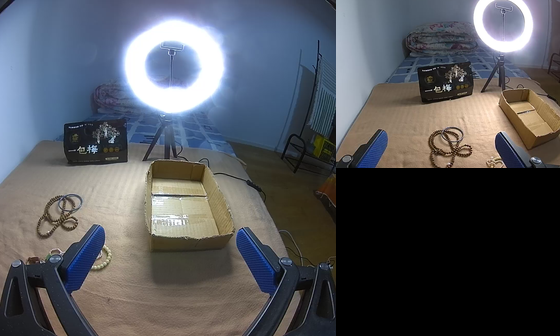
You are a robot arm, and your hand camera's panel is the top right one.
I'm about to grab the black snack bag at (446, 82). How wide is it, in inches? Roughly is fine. 6 inches
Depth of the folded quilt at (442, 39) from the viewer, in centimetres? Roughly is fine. 118 centimetres
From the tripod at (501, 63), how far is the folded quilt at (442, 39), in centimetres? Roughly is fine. 81 centimetres
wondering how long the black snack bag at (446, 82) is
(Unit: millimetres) 240 millimetres
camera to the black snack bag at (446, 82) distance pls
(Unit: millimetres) 550 millimetres
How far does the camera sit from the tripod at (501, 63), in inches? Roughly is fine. 21 inches
